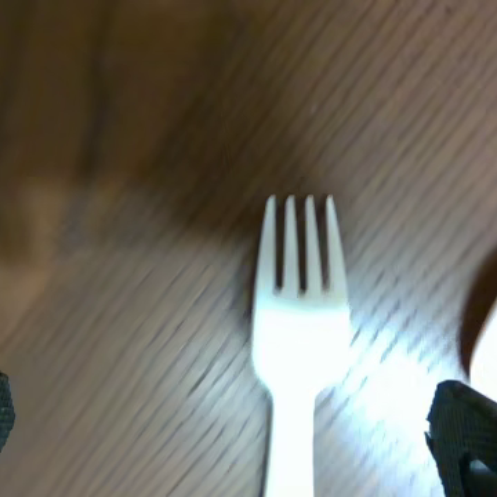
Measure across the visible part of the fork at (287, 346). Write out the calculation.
True span ≈ 2.8 cm
Edges: (253, 346), (348, 346)
Span in the image = 348 − 253 = 95 px
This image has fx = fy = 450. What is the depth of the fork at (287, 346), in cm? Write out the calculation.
Distance = focal length × true span ÷ span in the image = 450 × 2.8 ÷ 95 = 13.3 cm
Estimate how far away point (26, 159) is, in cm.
11.5
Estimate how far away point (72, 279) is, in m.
0.124
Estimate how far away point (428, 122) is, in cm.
11.3
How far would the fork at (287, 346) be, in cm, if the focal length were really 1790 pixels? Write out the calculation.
Distance = focal length × true span ÷ span in the image = 1790 × 2.8 ÷ 95 = 52.8 cm
